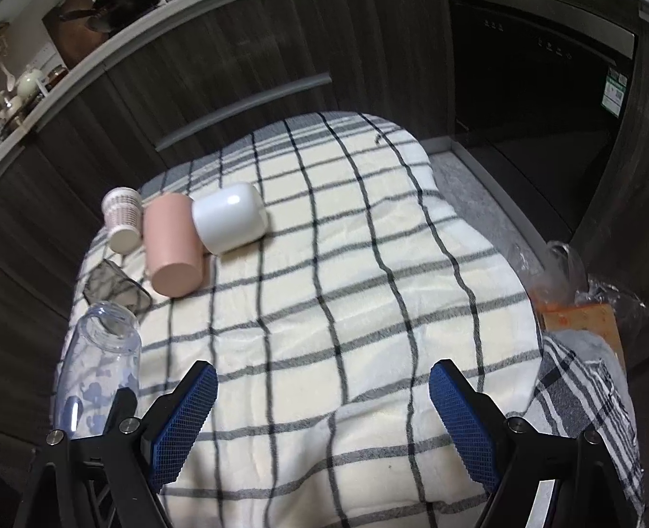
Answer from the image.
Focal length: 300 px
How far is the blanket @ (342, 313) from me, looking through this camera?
Roughly 246 mm from the viewpoint.
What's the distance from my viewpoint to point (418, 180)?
Close to 320 mm.
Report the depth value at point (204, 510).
I'd say 164 mm.
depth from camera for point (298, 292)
About 271 mm from the camera.
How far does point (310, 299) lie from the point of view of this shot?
The camera is 262 mm from point (310, 299).
